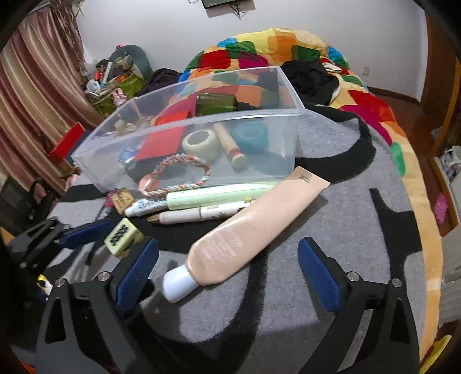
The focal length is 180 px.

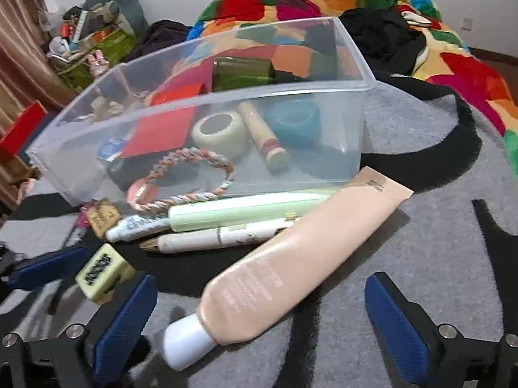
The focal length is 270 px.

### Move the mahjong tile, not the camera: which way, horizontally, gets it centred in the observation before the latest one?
Right

